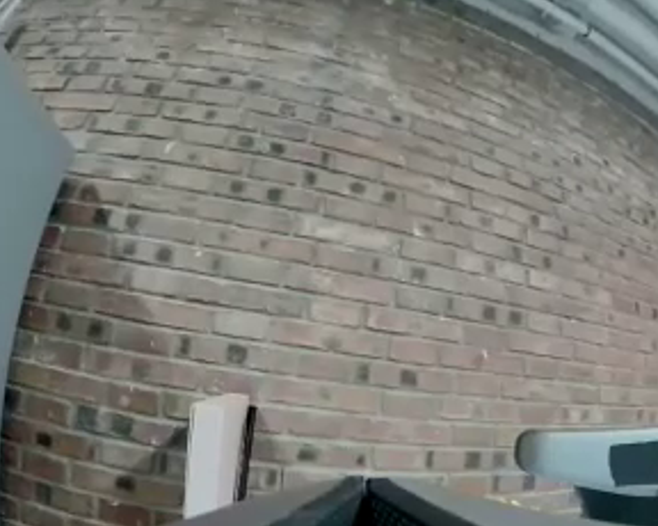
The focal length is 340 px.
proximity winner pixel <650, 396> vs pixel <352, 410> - pixel <352, 410>
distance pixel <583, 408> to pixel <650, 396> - 35.5 cm
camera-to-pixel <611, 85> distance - 122.8 cm
